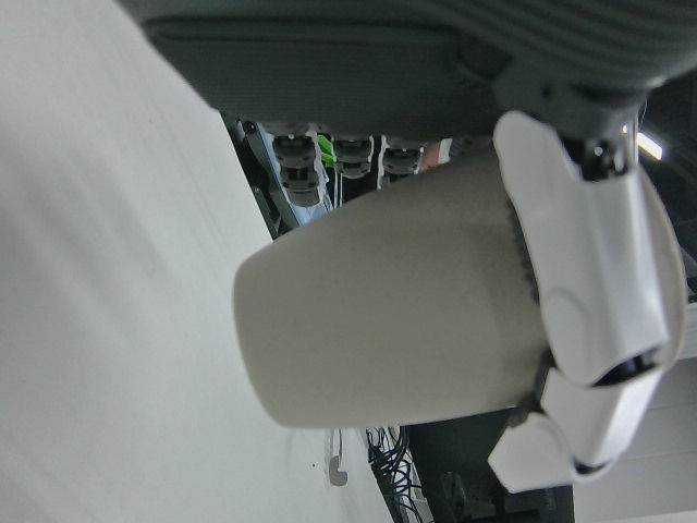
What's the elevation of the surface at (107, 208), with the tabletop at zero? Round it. 0 centimetres
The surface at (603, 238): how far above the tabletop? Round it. 22 centimetres
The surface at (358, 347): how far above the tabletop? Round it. 17 centimetres
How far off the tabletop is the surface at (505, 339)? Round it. 21 centimetres
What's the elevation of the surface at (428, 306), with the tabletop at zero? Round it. 19 centimetres
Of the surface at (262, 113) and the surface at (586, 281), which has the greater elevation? the surface at (586, 281)
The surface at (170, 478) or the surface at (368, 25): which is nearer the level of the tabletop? the surface at (170, 478)
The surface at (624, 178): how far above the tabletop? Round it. 23 centimetres
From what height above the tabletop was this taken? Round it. 20 centimetres
